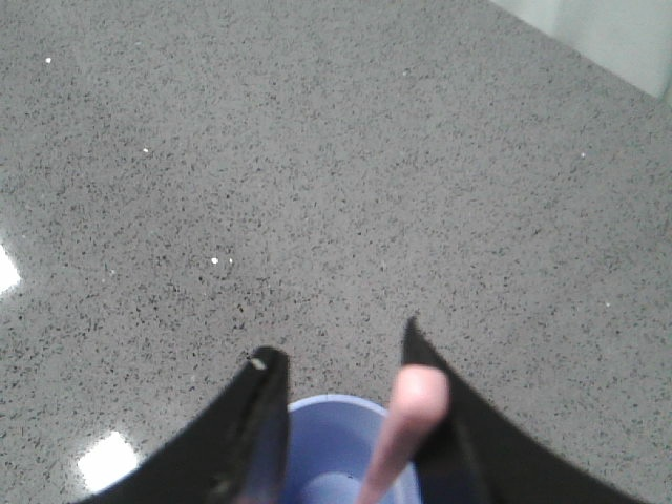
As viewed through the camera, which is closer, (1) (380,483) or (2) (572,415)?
(1) (380,483)

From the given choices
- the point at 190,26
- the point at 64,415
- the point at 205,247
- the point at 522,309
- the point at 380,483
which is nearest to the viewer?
the point at 380,483

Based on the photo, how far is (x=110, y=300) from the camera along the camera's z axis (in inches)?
13.54

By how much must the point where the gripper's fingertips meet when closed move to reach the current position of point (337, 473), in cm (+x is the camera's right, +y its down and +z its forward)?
(0.0, 9.6, 17.0)

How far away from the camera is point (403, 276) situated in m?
0.356

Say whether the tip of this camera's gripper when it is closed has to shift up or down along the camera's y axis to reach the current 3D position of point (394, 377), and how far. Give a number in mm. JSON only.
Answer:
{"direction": "down", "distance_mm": 53}

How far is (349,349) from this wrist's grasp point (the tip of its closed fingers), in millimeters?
215

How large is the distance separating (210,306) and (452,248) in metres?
0.172

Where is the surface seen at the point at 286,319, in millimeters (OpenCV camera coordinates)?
(-30, 52, 338)

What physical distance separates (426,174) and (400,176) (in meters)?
0.021

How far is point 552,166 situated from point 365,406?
28.9 cm

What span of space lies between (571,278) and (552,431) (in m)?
0.106

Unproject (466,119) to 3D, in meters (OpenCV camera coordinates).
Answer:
(0.113, -0.102, 0.437)

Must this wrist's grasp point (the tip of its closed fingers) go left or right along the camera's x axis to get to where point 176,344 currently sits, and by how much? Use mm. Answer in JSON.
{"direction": "left", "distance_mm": 101}

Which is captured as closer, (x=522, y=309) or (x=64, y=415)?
(x=64, y=415)

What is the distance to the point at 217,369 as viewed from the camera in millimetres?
320

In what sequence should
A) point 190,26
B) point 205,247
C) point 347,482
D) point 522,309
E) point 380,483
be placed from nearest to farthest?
point 380,483
point 347,482
point 522,309
point 205,247
point 190,26

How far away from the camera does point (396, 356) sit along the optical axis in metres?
0.326

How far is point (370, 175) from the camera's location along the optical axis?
0.403m

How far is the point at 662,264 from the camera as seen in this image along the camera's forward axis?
0.364 meters

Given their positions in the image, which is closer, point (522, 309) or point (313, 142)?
point (522, 309)

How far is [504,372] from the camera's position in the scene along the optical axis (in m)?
0.322

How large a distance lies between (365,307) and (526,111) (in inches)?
9.11

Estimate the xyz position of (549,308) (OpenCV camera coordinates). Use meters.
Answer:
(0.144, 0.045, 0.345)

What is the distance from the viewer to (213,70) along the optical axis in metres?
0.465

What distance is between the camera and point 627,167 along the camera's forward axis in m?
0.410

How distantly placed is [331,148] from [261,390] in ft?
1.122
